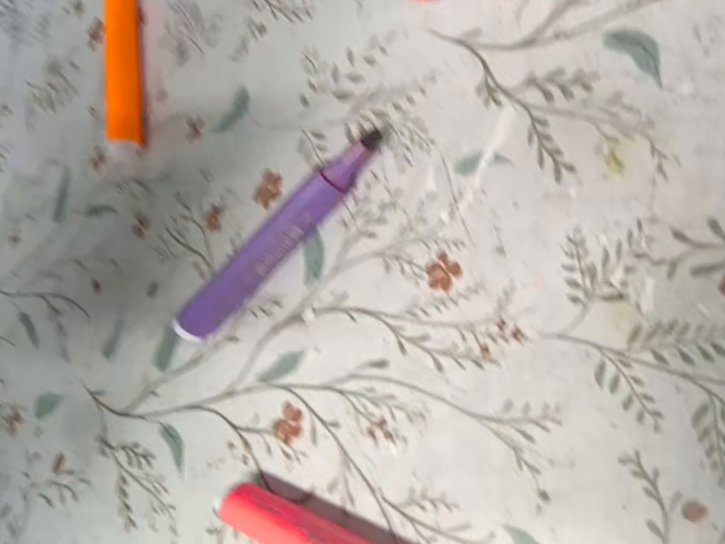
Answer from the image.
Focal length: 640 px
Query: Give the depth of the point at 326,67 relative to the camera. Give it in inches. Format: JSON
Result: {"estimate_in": 11.4}
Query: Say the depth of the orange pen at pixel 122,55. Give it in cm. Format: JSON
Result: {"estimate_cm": 38.6}
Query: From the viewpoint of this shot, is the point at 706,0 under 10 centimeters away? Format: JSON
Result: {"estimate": false}
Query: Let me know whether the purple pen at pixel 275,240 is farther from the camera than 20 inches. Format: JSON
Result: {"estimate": false}
